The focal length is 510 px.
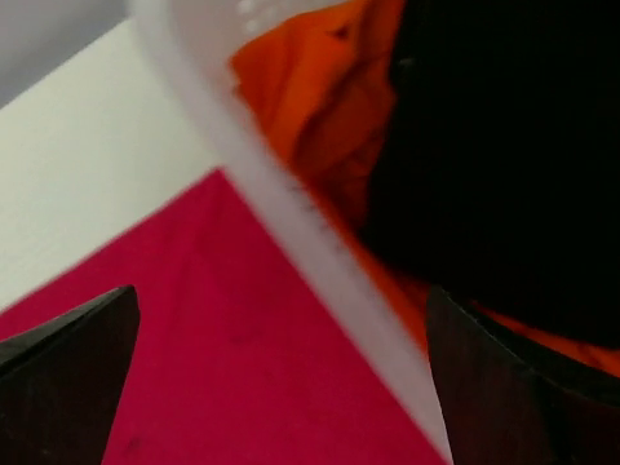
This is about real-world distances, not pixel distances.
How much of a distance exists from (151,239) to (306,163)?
102 mm

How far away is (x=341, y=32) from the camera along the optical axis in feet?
0.71

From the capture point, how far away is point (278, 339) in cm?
27.5

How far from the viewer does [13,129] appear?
27.2 centimetres

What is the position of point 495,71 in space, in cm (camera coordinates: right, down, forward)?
(7.2, -6.3, 20.0)

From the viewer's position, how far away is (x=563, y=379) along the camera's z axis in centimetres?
8.4

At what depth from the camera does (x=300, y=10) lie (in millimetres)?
229

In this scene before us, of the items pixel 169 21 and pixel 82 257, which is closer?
pixel 169 21

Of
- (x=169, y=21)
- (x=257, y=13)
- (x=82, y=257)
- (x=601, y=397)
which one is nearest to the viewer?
(x=601, y=397)

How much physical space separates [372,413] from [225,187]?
0.15 meters

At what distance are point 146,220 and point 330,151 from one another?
112mm

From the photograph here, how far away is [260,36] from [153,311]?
151mm

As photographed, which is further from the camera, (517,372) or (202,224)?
(202,224)

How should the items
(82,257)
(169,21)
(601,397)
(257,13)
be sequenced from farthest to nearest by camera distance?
(82,257), (257,13), (169,21), (601,397)

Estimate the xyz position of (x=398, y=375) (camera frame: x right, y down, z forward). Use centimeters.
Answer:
(3.1, 5.0, 17.8)

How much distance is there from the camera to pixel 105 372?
12.5 centimetres

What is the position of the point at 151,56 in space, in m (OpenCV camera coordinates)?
(-0.057, -0.063, 0.180)

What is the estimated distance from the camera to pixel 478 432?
0.11 metres

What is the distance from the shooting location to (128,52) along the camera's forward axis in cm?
28.0

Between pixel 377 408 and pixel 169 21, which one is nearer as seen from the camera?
pixel 169 21

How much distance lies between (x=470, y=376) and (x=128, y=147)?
0.744ft

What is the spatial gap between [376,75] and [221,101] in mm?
71

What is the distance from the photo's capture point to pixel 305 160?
0.23 meters
